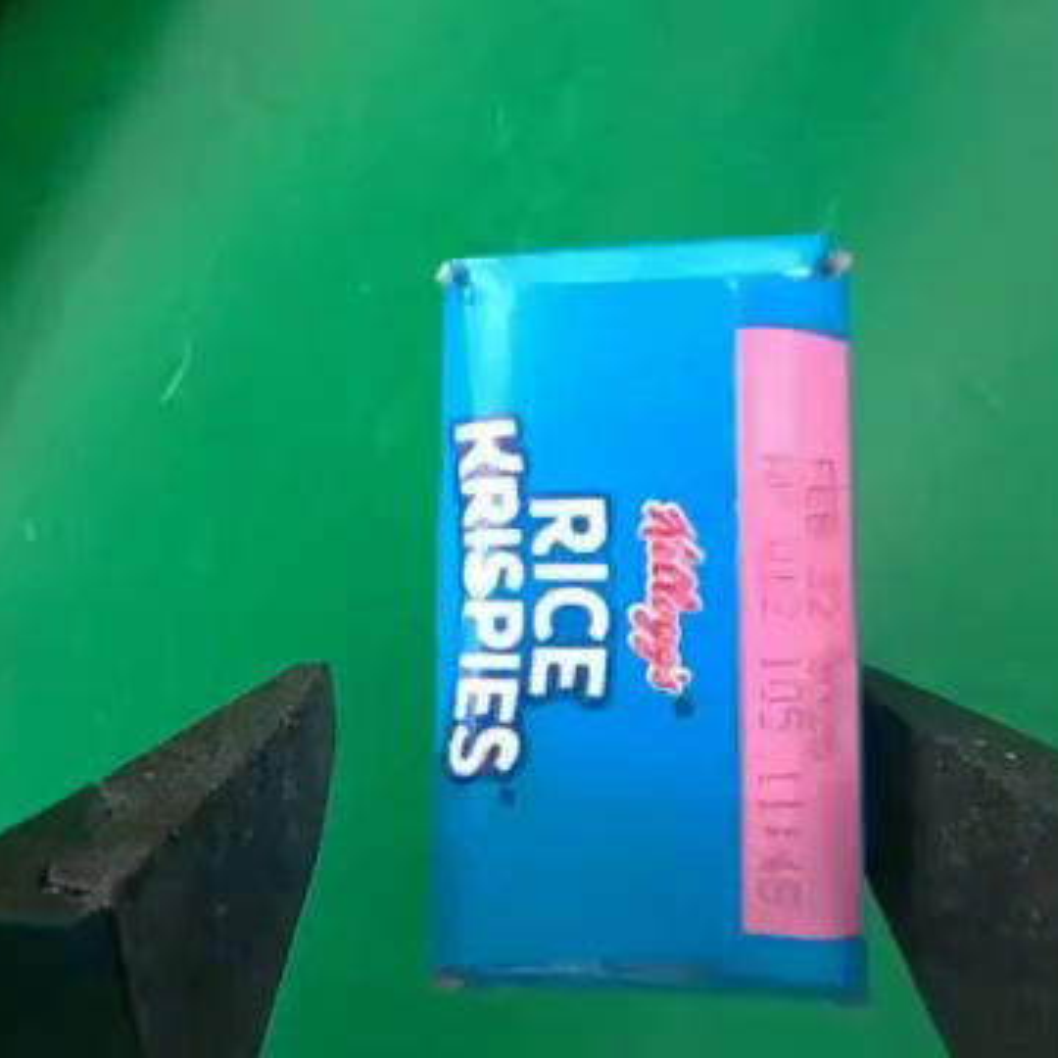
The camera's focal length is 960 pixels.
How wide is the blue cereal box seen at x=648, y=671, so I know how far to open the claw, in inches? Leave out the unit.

1.5

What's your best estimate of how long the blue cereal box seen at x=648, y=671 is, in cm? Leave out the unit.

6.8

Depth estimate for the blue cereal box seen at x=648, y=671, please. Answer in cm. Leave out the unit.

8.6

